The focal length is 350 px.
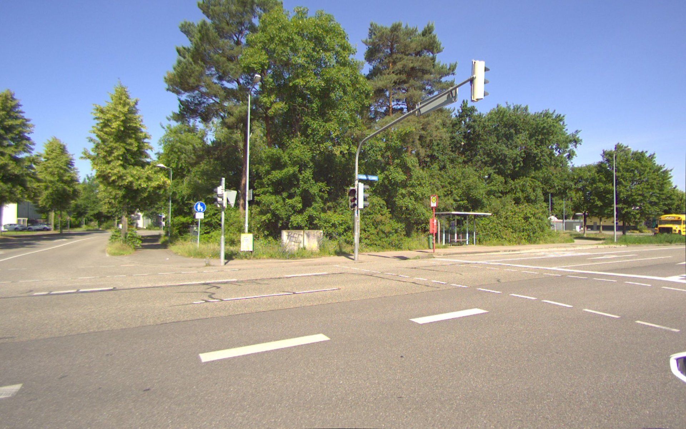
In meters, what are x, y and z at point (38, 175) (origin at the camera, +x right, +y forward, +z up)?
(-40.48, 46.39, 5.23)

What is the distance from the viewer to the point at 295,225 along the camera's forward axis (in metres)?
20.7

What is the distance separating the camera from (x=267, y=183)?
72.8 ft

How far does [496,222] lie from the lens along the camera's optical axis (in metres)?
28.8

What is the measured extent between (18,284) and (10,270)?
4187 millimetres

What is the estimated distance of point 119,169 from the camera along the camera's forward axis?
21724mm

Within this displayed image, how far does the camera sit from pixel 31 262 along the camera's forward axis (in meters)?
14.4

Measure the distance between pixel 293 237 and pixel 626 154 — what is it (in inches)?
1503

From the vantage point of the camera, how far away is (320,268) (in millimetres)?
12092

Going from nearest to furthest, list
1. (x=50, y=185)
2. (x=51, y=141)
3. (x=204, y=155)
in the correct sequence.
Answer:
1. (x=204, y=155)
2. (x=50, y=185)
3. (x=51, y=141)

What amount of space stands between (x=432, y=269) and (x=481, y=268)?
1590 millimetres

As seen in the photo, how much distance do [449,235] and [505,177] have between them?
1282 cm

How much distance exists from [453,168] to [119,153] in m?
30.4

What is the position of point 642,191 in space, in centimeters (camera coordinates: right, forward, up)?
(2899, 3430, 236)

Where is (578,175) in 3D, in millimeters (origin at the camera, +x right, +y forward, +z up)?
(32809, 49553, 5589)

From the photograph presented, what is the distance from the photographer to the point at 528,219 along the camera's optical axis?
29.2m

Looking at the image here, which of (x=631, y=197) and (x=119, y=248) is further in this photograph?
(x=631, y=197)

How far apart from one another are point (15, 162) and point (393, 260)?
4346 cm

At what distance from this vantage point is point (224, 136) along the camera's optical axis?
33.3 metres

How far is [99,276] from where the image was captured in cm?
1037

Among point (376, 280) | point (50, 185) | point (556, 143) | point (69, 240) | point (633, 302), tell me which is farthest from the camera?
point (50, 185)

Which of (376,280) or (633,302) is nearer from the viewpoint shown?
(633,302)

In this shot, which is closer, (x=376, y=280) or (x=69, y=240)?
(x=376, y=280)
